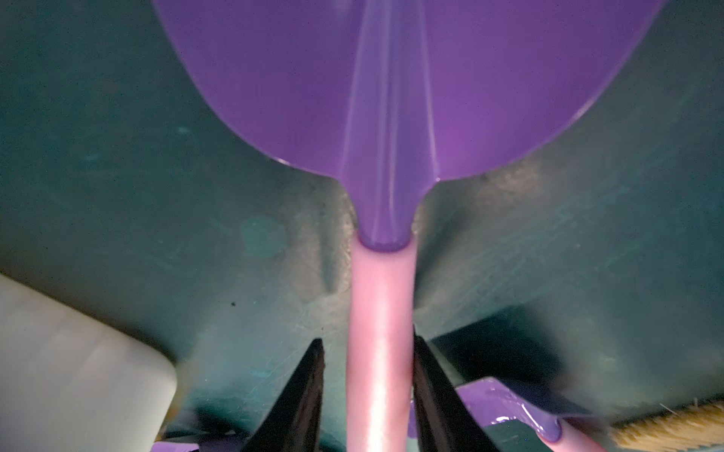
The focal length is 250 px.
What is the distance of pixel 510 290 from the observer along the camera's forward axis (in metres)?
0.088

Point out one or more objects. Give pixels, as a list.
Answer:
- purple shovel (391, 78)

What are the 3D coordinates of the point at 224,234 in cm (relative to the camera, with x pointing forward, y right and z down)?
(8.2, -4.5, 0.6)

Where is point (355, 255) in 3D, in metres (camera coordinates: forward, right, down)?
(0.068, -0.002, 0.010)

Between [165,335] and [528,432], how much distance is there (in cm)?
24.7

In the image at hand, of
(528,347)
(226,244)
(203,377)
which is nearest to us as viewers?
(226,244)

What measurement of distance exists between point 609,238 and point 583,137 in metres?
0.035

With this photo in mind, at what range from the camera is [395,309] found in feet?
0.224

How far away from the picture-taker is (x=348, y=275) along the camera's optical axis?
90mm

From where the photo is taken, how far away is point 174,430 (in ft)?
0.883

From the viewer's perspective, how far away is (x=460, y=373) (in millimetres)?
132

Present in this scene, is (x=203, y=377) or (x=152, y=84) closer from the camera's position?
(x=152, y=84)

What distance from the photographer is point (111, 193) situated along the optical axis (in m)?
0.074

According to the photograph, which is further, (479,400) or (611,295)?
(479,400)

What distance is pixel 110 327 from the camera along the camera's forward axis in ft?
0.414

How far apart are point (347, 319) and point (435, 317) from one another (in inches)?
1.42

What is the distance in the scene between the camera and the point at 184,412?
0.724 ft
